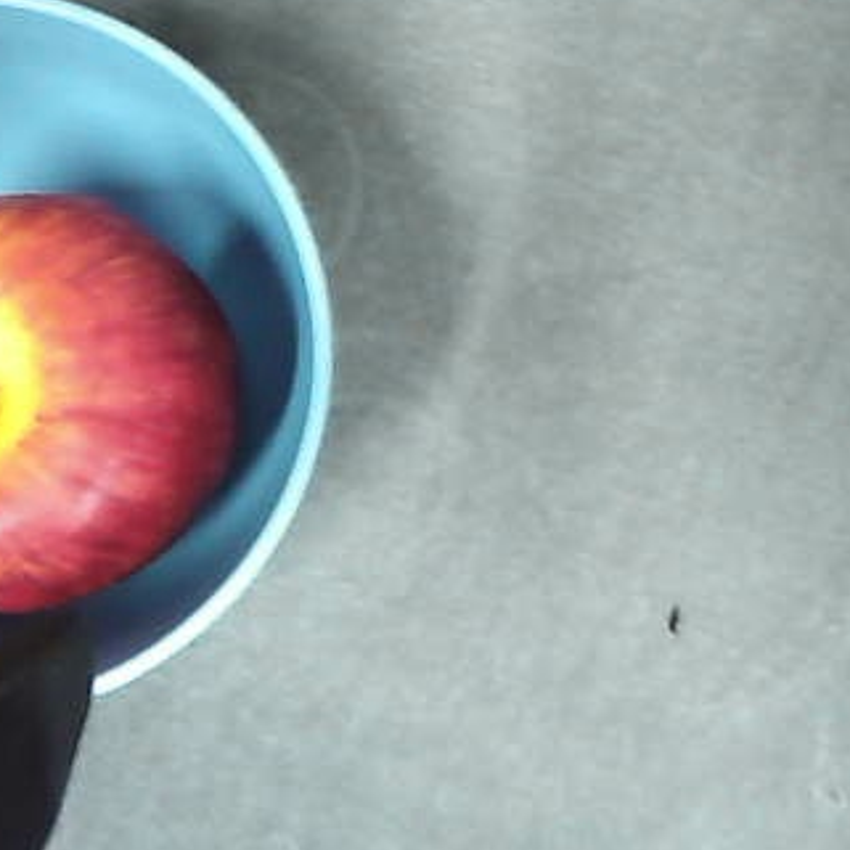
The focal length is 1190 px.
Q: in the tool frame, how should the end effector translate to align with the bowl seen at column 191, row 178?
0.060 m left; 0.020 m up

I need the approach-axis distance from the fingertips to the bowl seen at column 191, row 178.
About 0.130 m

